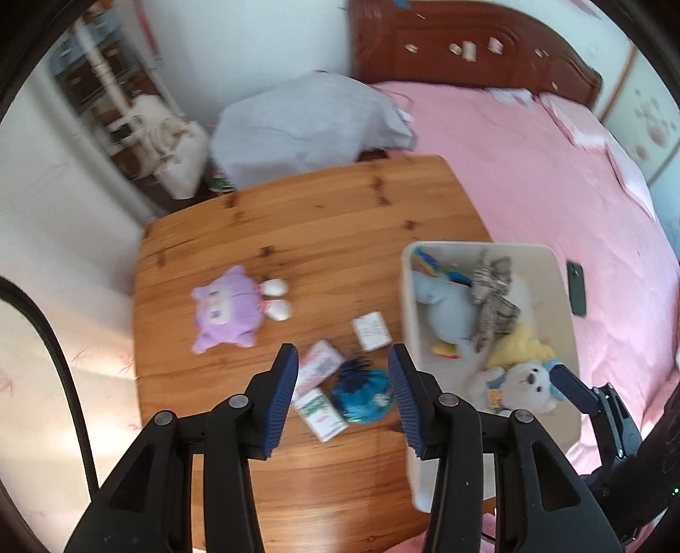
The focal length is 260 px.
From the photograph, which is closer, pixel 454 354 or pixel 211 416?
pixel 211 416

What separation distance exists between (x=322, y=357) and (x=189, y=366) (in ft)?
0.645

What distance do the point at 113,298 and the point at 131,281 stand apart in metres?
0.058

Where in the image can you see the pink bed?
(531,170)

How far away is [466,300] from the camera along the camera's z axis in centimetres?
26.6

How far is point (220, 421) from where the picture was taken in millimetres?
65

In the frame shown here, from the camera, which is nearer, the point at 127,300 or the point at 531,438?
the point at 531,438

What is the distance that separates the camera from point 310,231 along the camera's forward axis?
37.7cm

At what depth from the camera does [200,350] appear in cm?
32.0

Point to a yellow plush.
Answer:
(522, 344)

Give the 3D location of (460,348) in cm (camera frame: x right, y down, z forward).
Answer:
(14.1, 7.5, 27.2)

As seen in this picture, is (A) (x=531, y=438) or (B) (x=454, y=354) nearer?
(A) (x=531, y=438)

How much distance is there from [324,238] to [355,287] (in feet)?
0.281

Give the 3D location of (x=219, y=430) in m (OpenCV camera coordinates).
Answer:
(-0.034, 0.042, 0.061)

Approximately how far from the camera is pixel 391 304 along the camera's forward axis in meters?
0.314

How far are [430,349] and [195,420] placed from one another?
0.894 ft

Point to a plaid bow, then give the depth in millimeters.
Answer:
(493,294), 254 millimeters

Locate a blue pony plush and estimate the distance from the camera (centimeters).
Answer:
(446, 306), 27.1 centimeters

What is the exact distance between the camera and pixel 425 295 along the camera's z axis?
0.895ft

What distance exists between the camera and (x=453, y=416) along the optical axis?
0.226 feet

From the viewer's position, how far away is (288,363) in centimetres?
9.8

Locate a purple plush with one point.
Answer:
(225,306)

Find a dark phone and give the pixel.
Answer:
[575, 287]
